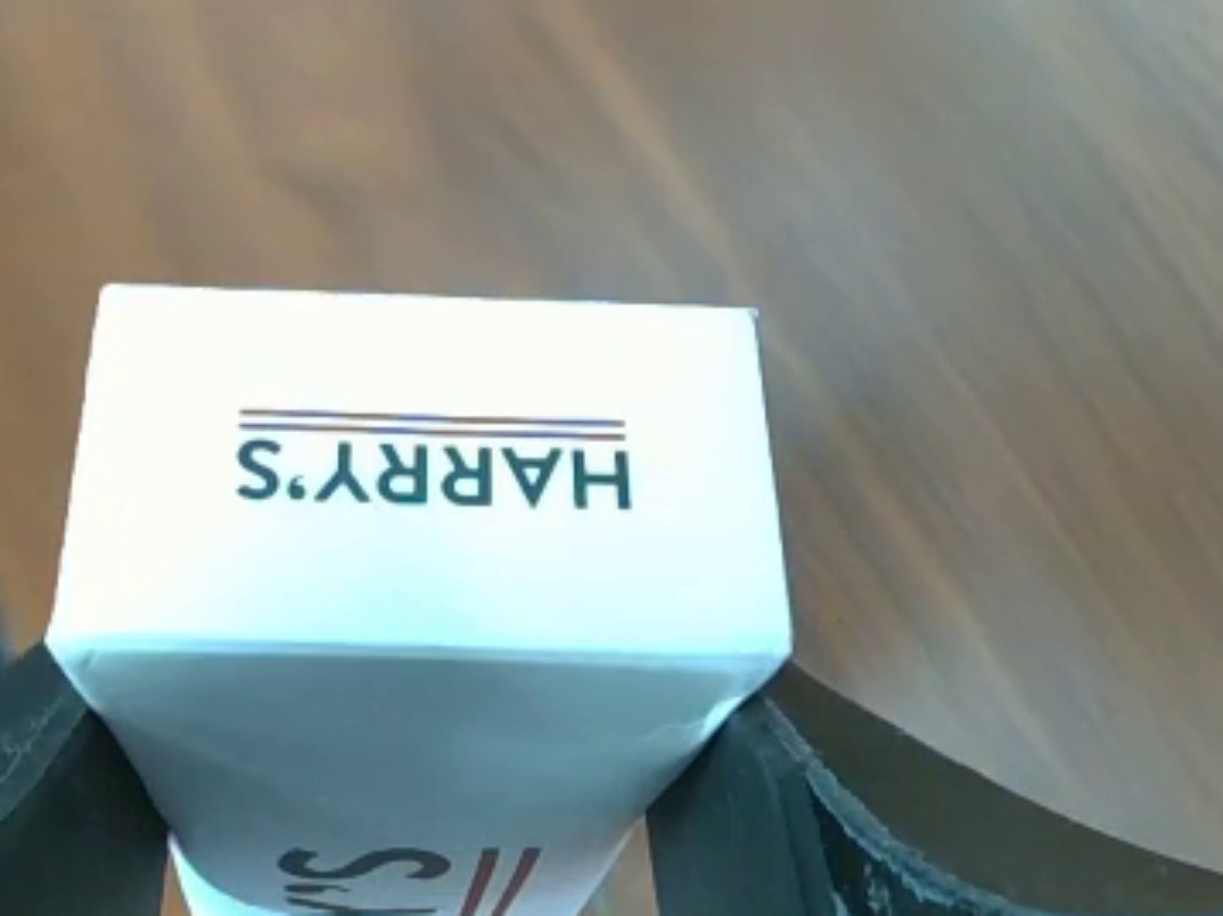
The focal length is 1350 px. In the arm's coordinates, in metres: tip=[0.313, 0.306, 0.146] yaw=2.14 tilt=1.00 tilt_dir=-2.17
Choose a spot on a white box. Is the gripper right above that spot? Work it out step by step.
White box: pixel (425, 575)
Where the gripper would land: (785, 531)
Gap right in the image ~ 0.027 m (measured in the arm's xy plane; from this camera angle, the point appears left of the landing spot)
Gap up in the image ~ 0.007 m (measured in the arm's xy plane; from this camera angle, the point appears below the landing spot)
Image right, in the arm's axes = (cos(yaw), sin(yaw)) = (cos(2.14), sin(2.14)) = (-0.539, 0.842)
Image up, in the arm's axes = (-sin(yaw), cos(yaw)) = (-0.842, -0.539)
Move = gap right * image right + gap up * image up = 0.027 * (-0.539, 0.842) + 0.007 * (-0.842, -0.539) = (-0.020, 0.019) m
New position = tip + move = (0.313, 0.306) + (-0.020, 0.019) = (0.293, 0.325) m
Length of the move = sqrt((-0.020)**2 + 0.019**2) = 0.028 m
Lined up (within 0.02 m)? 0.028 >= 0.02, so no
